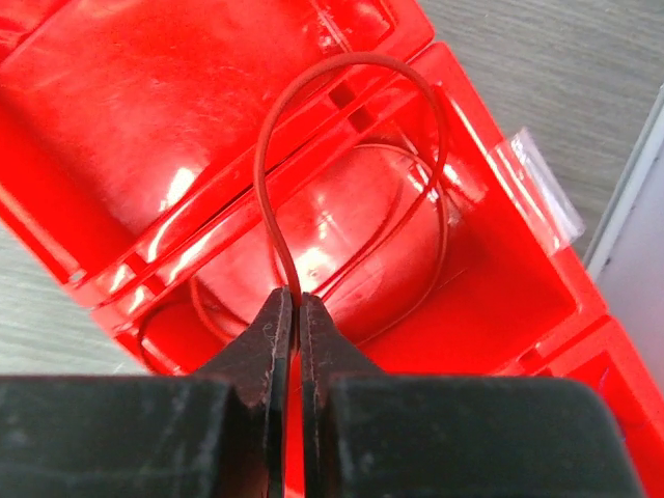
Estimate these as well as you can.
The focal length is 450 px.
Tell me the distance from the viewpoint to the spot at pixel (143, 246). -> 5.8 inches
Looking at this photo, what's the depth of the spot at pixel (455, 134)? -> 6.2 inches
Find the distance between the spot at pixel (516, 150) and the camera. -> 5.9 inches
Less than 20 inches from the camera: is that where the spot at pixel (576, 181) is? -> yes
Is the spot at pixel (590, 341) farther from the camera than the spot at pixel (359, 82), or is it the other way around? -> the spot at pixel (590, 341)
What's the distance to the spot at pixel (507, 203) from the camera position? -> 6.4 inches
